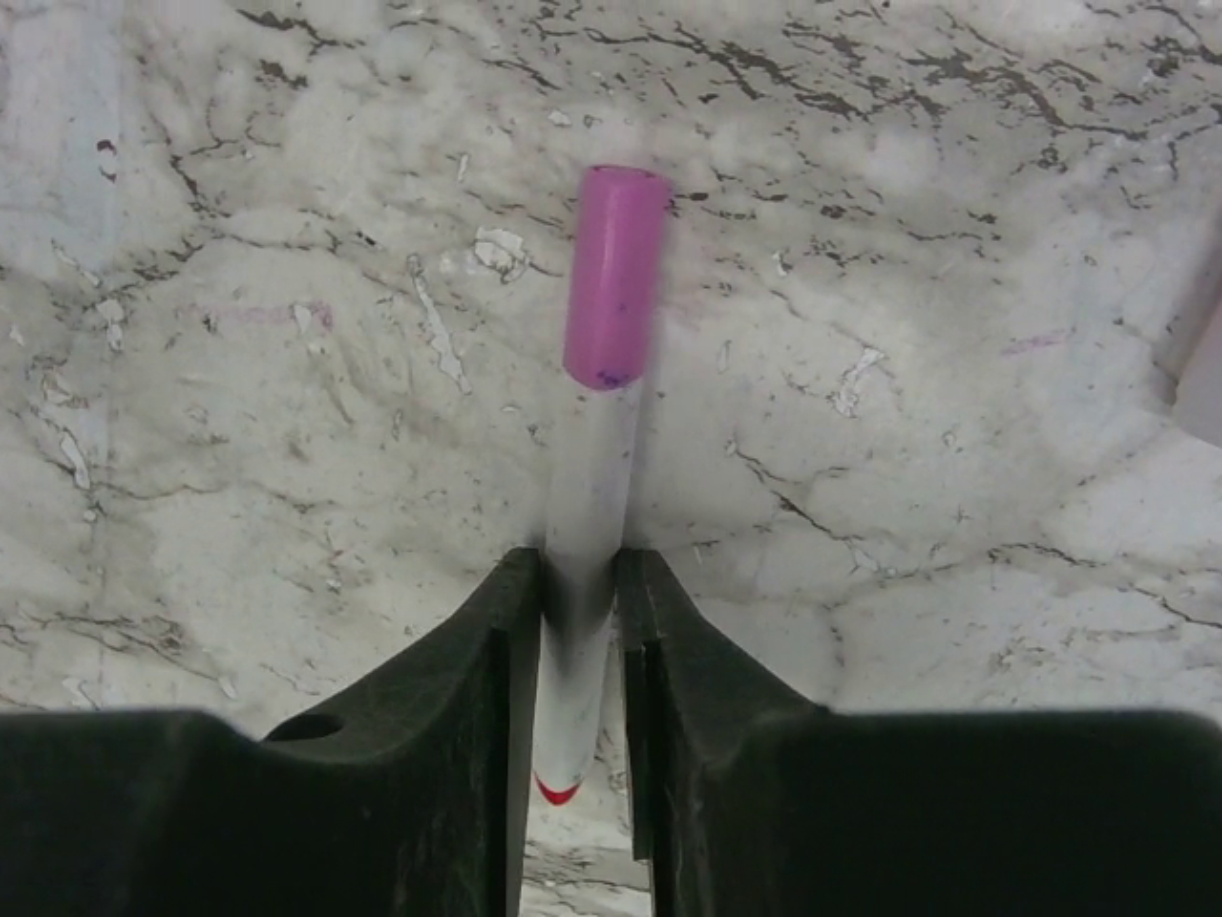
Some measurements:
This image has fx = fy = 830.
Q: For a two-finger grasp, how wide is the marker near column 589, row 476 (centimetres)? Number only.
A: 1.3
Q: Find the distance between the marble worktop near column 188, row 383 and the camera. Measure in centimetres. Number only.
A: 14.1
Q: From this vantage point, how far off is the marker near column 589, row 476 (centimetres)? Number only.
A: 13.7
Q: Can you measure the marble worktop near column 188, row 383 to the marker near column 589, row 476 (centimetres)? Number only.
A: 7.1
